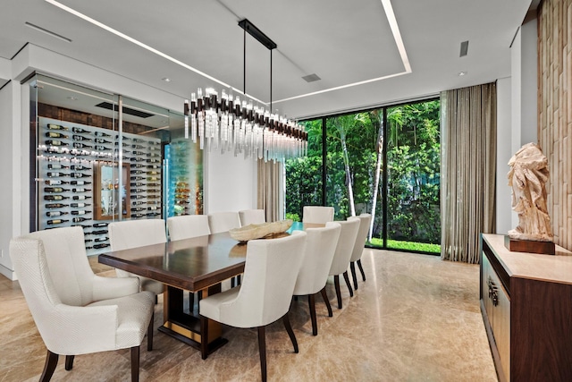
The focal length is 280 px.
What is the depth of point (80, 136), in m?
4.160
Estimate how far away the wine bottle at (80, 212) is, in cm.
419.3
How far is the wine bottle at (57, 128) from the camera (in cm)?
391.4
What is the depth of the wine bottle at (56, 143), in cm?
390.5
